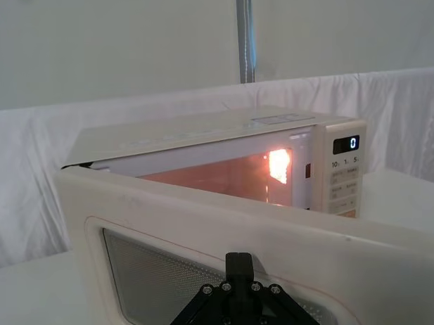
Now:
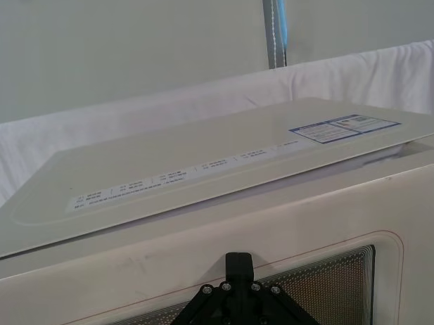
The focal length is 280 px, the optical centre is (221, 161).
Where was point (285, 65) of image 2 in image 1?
[253, 81]
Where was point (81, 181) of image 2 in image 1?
[118, 139]
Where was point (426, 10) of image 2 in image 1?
[361, 50]
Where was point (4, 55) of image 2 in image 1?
[24, 55]
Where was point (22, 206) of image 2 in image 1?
[87, 147]
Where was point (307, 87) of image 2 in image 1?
[267, 99]
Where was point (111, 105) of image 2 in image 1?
[120, 100]
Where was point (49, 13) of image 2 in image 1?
[66, 25]
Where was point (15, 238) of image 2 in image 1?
[98, 155]
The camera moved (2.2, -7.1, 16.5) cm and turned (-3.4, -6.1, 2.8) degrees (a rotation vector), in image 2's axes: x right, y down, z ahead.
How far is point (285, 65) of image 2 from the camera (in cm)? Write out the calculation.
In image 1: (253, 81)
Lens distortion: small
Without the rotation = (253, 81) rotated by (3.4, 6.1, -2.8) degrees = (280, 59)
Shift in y = 59 - 65 = -6 px, too small to triangulate
Estimated depth ≈ 78.2 cm
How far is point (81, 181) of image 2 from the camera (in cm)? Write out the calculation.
In image 1: (118, 139)
Lens distortion: small
Without the rotation = (118, 139) rotated by (3.4, 6.1, -2.8) degrees = (149, 127)
Shift in x = 149 - 81 = 68 px
Pixels from centre = 149 - 221 = -72 px
Depth = (focal length · move right - pixels from centre · move ahead) / shift = (280 · 2.2 - (-72) · 16.5) / 68 = (616 - (-1188)) / 68 = 1804 / 68 = 26.5 cm
